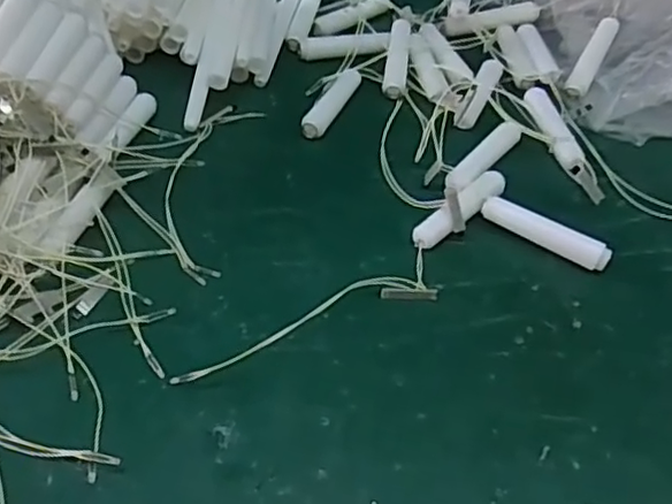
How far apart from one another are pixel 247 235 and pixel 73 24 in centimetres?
21.6

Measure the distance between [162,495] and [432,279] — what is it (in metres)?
0.22

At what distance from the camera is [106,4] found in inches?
23.42

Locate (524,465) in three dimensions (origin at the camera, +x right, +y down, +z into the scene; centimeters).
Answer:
(10.3, 11.7, 39.3)

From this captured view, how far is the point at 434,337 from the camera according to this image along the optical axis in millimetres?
447

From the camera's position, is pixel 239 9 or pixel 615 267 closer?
pixel 615 267

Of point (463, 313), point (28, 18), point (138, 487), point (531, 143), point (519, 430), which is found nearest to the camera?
point (138, 487)

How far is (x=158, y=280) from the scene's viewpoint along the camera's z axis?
1.511 ft

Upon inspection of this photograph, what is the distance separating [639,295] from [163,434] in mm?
322

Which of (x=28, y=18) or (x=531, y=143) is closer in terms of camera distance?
(x=28, y=18)

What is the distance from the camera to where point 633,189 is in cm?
56.2

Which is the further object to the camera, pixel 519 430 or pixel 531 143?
pixel 531 143

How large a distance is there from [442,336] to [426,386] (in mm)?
39

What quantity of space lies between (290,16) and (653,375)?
44.8 cm

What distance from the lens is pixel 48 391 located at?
39.8 centimetres

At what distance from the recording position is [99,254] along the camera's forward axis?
1.514ft

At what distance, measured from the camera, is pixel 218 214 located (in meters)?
0.51

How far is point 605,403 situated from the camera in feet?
1.40

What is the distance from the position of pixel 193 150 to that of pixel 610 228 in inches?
12.54

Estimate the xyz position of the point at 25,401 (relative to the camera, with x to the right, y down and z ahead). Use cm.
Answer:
(-17.6, 8.5, 39.4)

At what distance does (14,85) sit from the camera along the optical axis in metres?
0.48

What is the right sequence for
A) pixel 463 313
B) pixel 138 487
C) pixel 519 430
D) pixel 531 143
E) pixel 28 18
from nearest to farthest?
pixel 138 487 < pixel 519 430 < pixel 463 313 < pixel 28 18 < pixel 531 143

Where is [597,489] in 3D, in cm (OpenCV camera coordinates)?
(14.0, 12.7, 38.7)
